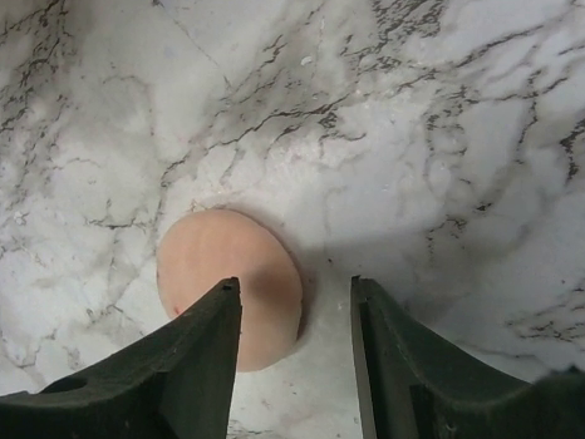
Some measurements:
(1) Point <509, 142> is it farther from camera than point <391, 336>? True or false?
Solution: True.
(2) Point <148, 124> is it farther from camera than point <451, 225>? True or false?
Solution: True.
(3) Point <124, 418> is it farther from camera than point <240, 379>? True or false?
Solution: False.
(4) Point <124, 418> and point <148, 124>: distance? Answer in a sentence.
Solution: The distance is about 13.3 cm.
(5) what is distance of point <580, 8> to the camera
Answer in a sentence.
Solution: Point <580, 8> sits about 10.4 cm away.
